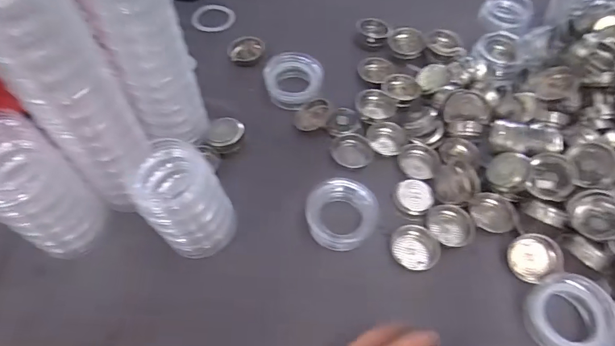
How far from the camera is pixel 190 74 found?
41.8cm

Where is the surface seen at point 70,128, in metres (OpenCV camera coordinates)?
(-0.195, -0.036, 0.335)

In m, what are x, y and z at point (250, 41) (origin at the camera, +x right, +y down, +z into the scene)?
(-0.077, -0.176, 0.549)

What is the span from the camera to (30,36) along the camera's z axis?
0.262 m

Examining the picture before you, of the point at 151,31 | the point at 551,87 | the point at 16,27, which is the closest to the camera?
the point at 16,27

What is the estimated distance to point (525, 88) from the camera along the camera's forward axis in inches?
19.16

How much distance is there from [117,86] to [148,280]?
18.7 cm

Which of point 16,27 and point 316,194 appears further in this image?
point 316,194

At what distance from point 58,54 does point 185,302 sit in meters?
0.241

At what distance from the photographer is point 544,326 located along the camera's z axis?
362 mm

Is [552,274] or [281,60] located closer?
[552,274]

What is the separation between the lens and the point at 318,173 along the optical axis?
44.5cm

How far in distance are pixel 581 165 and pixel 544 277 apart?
130 mm

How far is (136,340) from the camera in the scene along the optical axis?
1.240 feet

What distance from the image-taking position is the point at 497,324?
14.96 inches

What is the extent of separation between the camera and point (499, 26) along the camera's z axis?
0.586m

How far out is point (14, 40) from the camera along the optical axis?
0.852 ft

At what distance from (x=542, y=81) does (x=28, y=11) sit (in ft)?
1.633

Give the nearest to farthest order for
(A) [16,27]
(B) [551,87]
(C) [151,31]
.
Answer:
1. (A) [16,27]
2. (C) [151,31]
3. (B) [551,87]

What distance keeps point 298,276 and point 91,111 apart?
232 mm

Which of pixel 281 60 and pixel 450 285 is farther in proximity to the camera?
pixel 281 60

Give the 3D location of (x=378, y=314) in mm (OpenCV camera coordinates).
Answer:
(67, 133, 384)

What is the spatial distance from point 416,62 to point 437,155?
0.503ft
